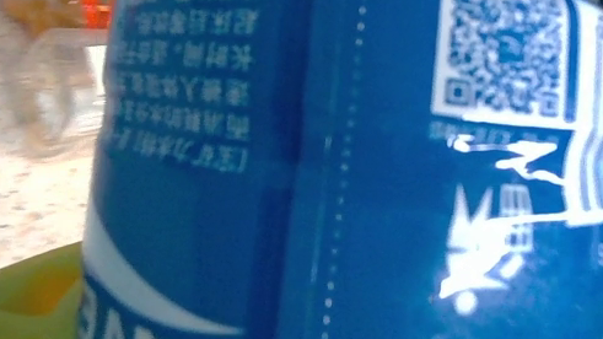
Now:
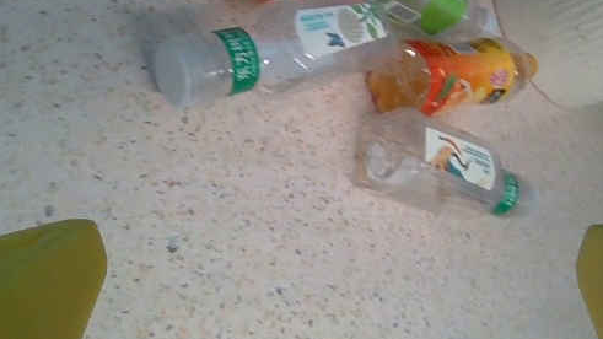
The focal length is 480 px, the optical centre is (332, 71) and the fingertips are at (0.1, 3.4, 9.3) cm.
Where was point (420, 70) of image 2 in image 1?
out of view
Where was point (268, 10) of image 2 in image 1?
out of view
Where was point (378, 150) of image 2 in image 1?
[48, 100]
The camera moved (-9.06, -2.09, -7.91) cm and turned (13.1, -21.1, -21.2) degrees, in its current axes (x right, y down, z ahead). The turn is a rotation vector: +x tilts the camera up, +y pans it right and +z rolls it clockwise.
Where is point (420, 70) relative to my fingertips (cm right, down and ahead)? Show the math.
Same point in image 1: out of view, so can't triangulate
Depth by eye ≈ 35.0 cm
Right of the camera = (x − centre x) × depth / focal length = (420 − 332) × 35.0 / 480 = 6.4 cm
Down from the camera = (y − centre y) × depth / focal length = (70 − 71) × 35.0 / 480 = -0.1 cm
Offset = (right, down, depth) − fingertips = (6.4, -0.1, 35.0) − (0.1, 3.4, 9.3) = (6.3, -3.5, 25.7) cm
Between the fingers? no
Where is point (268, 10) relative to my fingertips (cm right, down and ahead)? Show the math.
Same point in image 1: out of view, so can't triangulate
Depth by eye ≈ 29.4 cm
Right of the camera = (x − centre x) × depth / focal length = (268 − 332) × 29.4 / 480 = -3.9 cm
Down from the camera = (y − centre y) × depth / focal length = (10 − 71) × 29.4 / 480 = -3.7 cm
Offset = (right, down, depth) − fingertips = (-3.9, -3.7, 29.4) − (0.1, 3.4, 9.3) = (-4.0, -7.1, 20.1) cm
Between the fingers? no
